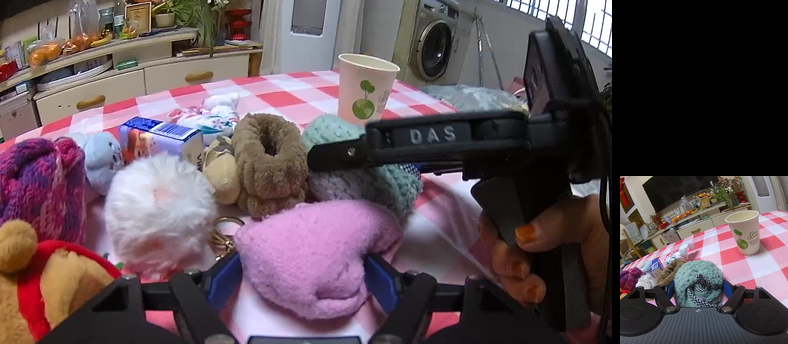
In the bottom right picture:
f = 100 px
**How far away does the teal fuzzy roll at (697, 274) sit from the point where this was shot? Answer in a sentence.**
That's 11.4 cm.

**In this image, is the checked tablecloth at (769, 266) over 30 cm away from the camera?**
No

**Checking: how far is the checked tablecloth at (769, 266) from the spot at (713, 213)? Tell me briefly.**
~123.8 cm

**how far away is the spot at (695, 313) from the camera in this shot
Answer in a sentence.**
It's about 5.4 cm away.

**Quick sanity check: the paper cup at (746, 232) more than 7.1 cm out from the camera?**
Yes

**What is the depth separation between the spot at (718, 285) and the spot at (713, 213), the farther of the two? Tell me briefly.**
Approximately 108.3 cm.

